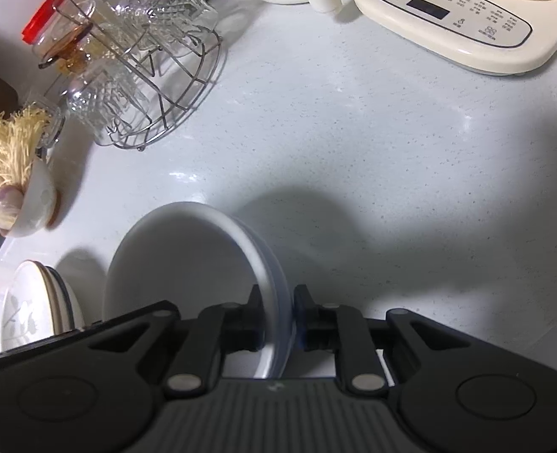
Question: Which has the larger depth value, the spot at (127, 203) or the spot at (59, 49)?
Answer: the spot at (127, 203)

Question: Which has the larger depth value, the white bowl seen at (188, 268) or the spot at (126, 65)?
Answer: the spot at (126, 65)

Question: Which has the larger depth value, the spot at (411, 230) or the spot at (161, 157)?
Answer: the spot at (161, 157)

